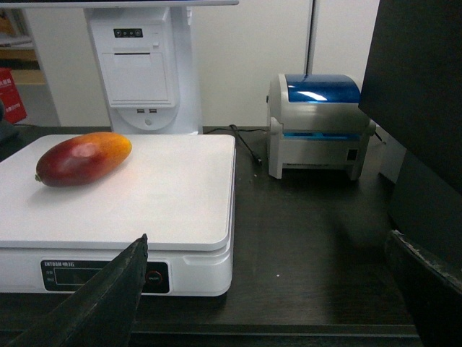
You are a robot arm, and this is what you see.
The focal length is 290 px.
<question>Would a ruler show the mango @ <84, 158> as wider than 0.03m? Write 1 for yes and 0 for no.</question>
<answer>1</answer>
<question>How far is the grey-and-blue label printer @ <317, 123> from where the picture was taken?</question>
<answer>51.5cm</answer>
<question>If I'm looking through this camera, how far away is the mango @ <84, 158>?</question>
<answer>35.3cm</answer>
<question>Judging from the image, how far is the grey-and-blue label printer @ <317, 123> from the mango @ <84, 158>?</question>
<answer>37.6cm</answer>
